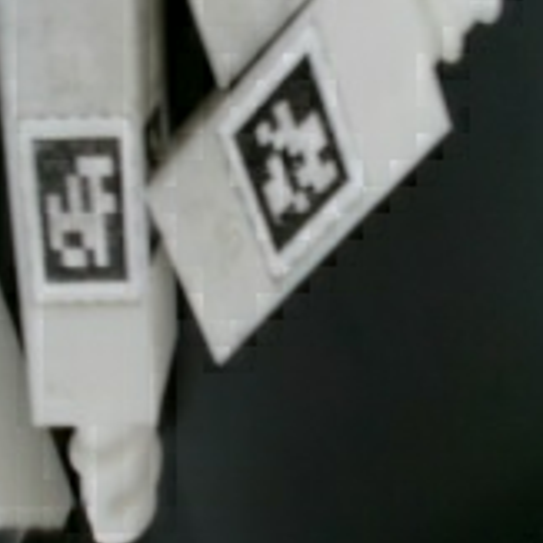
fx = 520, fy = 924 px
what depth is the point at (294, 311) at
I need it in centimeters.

Around 15.9 centimeters.

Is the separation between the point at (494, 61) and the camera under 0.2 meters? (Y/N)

Y

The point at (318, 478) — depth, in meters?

Roughly 0.171 meters from the viewpoint.

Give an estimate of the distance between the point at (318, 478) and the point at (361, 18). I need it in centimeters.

Straight line: 9.0 centimeters.

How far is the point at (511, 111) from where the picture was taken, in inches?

Roughly 5.7 inches.

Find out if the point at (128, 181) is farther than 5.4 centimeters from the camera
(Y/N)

Y

